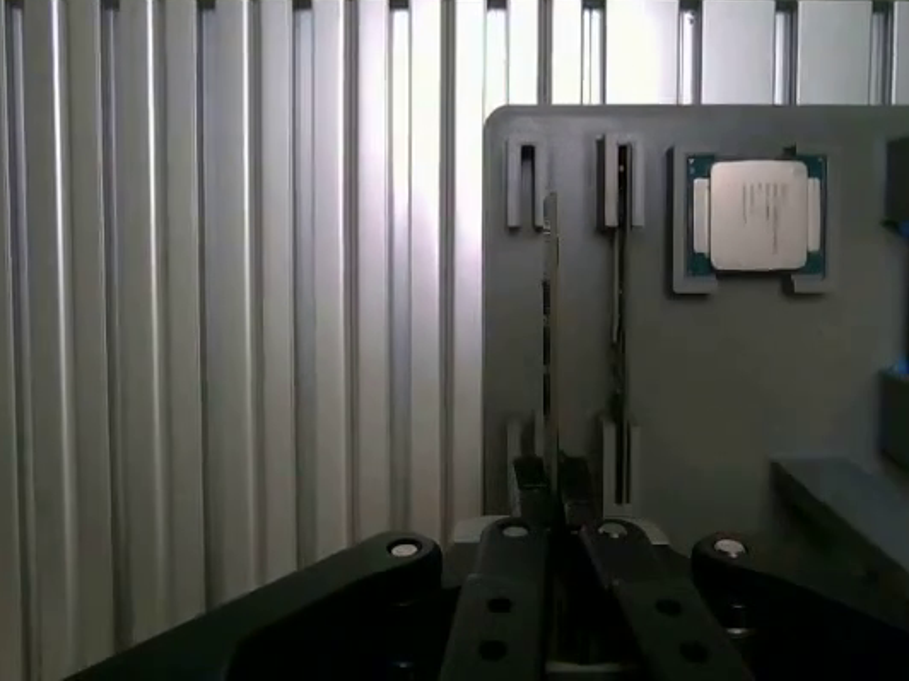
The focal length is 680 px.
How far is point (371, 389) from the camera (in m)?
0.281
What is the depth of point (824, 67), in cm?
27.3
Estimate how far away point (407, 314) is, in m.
0.281
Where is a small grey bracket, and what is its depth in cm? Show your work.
Pixel: (610, 144)
Endpoints: (599, 181), (645, 180)
Apparent span = sqrt((645 - 599)^2 + (181 - 180)^2) = 46 px
Physical span: about 1.6 cm
Distance from the camera = focal length * physical span / apparent span = 680 * 1.6 / 46 = 23.7 cm
